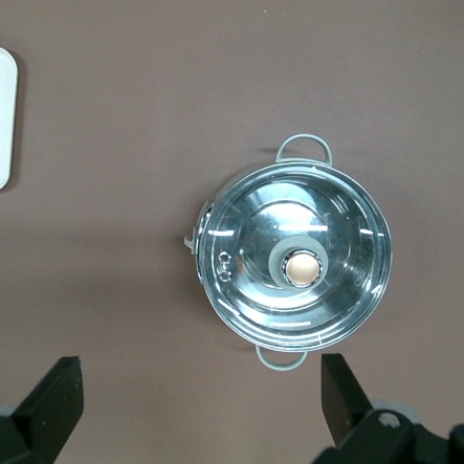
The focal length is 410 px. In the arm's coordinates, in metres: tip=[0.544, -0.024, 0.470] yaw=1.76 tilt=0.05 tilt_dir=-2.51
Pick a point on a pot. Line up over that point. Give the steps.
Pot: at (290, 243)
Where the gripper would land: (223, 239)
Gap right in the picture ~ 0.080 m
Gap up in the picture ~ 0.002 m
Picture right, in the arm's axes = (cos(yaw), sin(yaw)) = (cos(1.76), sin(1.76)) = (-0.188, 0.982)
Picture up, in the arm's axes = (-sin(yaw), cos(yaw)) = (-0.982, -0.188)
Move = gap right * picture right + gap up * picture up = 0.080 * (-0.188, 0.982) + 0.002 * (-0.982, -0.188) = (-0.017, 0.078) m
New position = tip + move = (0.544, -0.024) + (-0.017, 0.078) = (0.527, 0.054) m
Distance to move = sqrt((-0.017)**2 + 0.078**2) = 0.080 m
Lined up already (within 0.02 m)? 0.080 >= 0.02, so no
